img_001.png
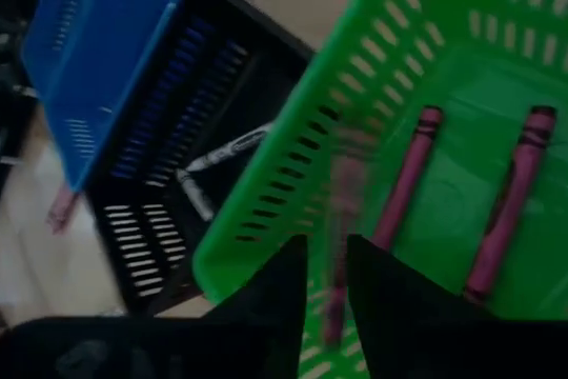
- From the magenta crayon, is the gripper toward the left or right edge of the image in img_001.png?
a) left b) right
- a
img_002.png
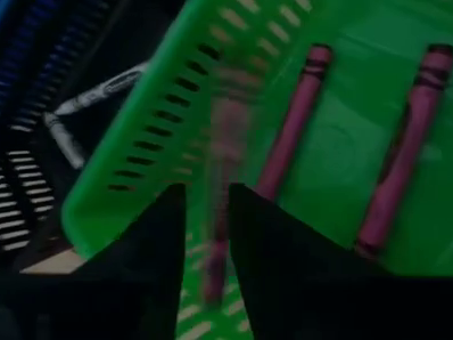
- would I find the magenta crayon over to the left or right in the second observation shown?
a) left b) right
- b
